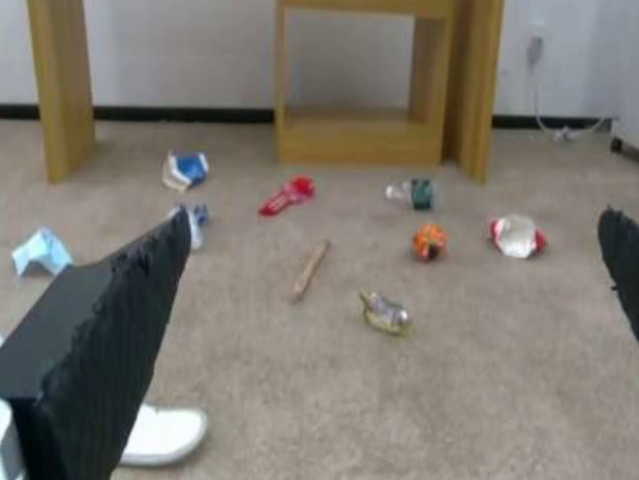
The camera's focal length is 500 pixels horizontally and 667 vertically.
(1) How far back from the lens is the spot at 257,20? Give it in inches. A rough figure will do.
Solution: 79
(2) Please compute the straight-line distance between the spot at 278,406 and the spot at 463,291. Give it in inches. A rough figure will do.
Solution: 19
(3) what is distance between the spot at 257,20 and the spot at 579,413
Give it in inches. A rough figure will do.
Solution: 65
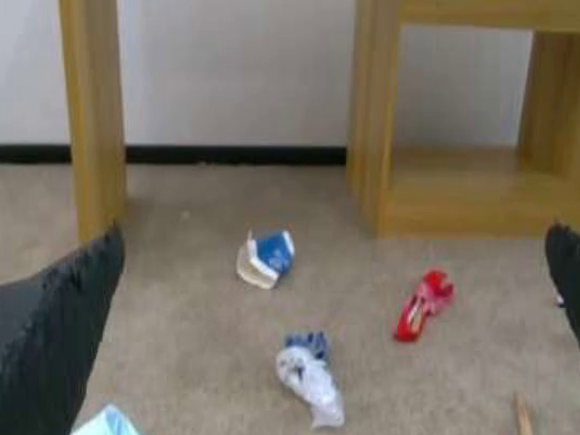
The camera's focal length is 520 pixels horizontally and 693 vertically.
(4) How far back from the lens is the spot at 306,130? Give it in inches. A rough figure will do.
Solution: 65
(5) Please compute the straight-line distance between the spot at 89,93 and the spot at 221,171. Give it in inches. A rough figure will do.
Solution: 24
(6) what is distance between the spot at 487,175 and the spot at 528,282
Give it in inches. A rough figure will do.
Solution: 14
